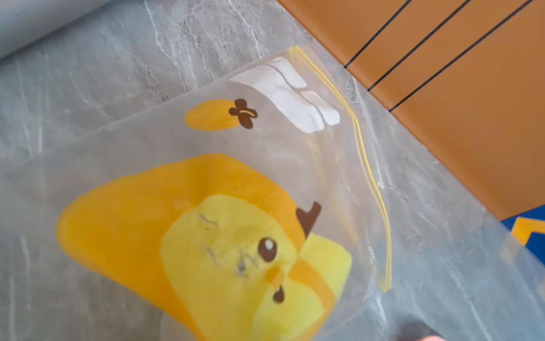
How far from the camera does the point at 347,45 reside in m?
0.380

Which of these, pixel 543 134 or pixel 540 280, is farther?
pixel 540 280

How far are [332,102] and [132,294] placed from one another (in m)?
0.228

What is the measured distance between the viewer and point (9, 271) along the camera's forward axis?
0.122m

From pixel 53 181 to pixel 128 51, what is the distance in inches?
3.71

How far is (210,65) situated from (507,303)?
0.343 m

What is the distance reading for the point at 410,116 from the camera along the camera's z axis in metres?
0.403

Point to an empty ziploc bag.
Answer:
(227, 233)

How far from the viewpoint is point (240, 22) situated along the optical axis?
28.6cm

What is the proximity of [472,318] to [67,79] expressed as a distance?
34.1 cm

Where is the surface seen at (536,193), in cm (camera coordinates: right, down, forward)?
(30.7, 2.7, 40.4)

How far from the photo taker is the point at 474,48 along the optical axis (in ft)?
1.115

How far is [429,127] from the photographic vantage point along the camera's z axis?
402mm

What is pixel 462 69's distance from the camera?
0.354 meters

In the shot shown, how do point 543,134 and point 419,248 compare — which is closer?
point 419,248

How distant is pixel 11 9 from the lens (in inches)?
5.67

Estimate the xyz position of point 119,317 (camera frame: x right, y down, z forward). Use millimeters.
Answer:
(-67, 60, 137)
